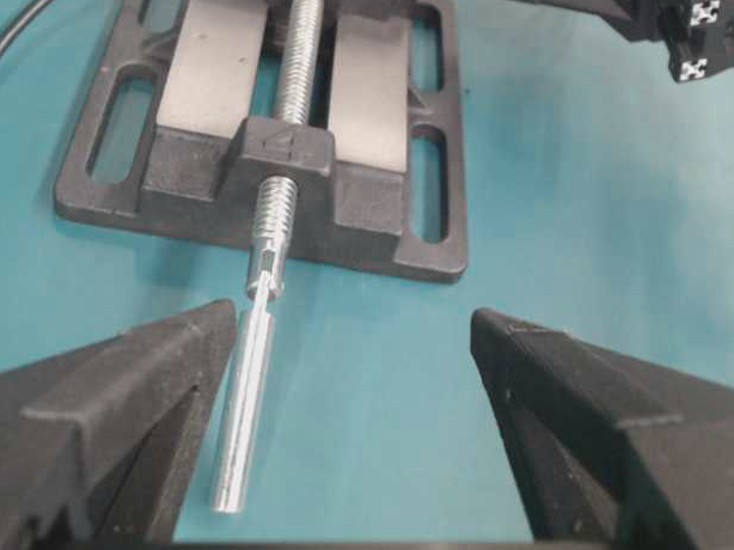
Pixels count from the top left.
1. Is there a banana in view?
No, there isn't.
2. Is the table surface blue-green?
Yes, it is.
3. What's the z-distance of point (x=190, y=31) from the camera?
0.319 m.
4. How long would a straight line from point (x=134, y=159) to the grey vise located at (x=326, y=170) be?
0.086 m.
5. Can you tell if point (x=10, y=49) is closer to the camera than the grey vise located at (x=326, y=170)?
No.
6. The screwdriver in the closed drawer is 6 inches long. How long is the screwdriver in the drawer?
The screwdriver in the drawer is 6 inches long.
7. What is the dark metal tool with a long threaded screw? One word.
Vise
